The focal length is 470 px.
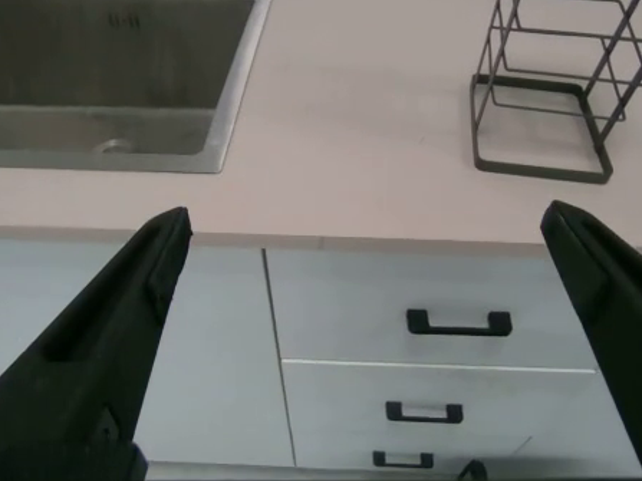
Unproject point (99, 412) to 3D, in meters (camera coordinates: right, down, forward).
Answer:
(-0.036, 0.028, 0.077)

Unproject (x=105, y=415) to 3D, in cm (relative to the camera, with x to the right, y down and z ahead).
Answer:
(-3.6, 3.0, 7.9)

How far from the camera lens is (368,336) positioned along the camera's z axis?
479mm

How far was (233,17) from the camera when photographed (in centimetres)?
65.3

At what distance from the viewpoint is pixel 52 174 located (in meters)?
0.39

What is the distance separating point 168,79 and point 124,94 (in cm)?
7.7

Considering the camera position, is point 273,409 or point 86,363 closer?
point 86,363

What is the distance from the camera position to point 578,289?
109mm

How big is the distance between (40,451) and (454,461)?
2.807ft

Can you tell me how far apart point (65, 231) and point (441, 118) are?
0.34 metres

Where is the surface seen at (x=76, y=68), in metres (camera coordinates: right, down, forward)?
(-0.360, -0.254, 0.706)

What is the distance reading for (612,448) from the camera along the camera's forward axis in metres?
0.71

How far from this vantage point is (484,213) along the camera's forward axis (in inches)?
14.23

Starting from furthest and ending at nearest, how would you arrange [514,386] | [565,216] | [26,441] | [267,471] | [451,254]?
1. [267,471]
2. [514,386]
3. [451,254]
4. [565,216]
5. [26,441]

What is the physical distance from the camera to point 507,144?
0.42 metres

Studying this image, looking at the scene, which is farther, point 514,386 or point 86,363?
point 514,386

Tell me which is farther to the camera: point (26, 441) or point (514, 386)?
point (514, 386)

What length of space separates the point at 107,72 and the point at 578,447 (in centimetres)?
92.1

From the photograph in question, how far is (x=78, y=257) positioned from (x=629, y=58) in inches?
24.94

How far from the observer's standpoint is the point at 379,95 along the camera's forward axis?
1.562 ft

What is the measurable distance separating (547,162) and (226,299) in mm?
312

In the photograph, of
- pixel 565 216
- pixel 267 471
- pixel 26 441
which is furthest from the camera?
pixel 267 471

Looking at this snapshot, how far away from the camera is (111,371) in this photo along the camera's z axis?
8.1cm
